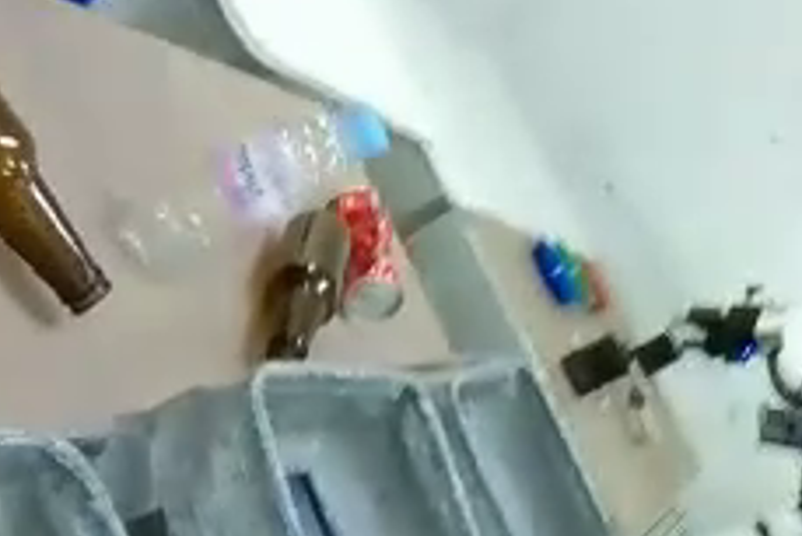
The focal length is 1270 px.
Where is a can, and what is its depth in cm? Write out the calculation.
Location: (372, 271)
Endpoints: (364, 186), (374, 319)
Apparent size = √((374 − 364)² + (319 − 186)²) = 133 px
Physical size ≈ 11.7 cm
Depth = focal length × physical size / apparent size = 1270 × 11.7 / 133 = 111.7 cm
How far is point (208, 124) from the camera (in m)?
0.958
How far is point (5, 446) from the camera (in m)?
0.442
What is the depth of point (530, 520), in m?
1.146
